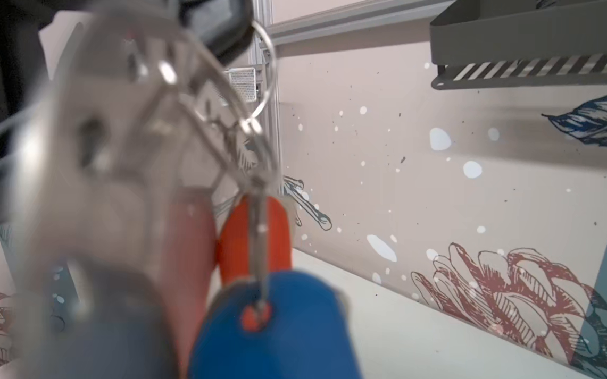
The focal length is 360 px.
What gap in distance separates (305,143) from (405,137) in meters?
0.212

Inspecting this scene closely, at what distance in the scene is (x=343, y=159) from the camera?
71.8 cm

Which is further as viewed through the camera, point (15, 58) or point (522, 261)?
point (522, 261)

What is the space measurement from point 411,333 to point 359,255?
20.6 centimetres

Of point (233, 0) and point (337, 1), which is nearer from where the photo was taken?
point (233, 0)

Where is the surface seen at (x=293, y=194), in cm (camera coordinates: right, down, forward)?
(-2.8, 1.2, 82.7)

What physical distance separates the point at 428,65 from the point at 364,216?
256 mm

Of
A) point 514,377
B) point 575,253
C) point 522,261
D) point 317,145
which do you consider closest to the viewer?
point 514,377

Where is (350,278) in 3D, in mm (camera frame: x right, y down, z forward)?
(82, 158, 690)

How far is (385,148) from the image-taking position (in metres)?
0.660

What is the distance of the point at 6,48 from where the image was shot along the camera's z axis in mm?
78

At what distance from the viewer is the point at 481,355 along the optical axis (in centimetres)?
51.2

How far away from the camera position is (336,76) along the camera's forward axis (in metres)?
0.692

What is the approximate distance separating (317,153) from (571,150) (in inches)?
15.04

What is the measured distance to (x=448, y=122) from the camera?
58.7cm

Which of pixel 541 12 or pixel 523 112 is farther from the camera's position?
pixel 523 112

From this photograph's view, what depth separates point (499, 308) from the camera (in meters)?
0.583

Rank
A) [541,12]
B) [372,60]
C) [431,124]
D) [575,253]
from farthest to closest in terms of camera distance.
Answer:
[372,60] → [431,124] → [575,253] → [541,12]

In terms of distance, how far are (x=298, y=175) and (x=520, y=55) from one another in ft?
1.588

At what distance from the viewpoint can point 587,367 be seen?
0.524 meters

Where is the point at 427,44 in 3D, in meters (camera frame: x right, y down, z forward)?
(0.166, -0.189, 0.581)

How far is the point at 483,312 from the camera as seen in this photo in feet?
1.967

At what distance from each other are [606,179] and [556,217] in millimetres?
61
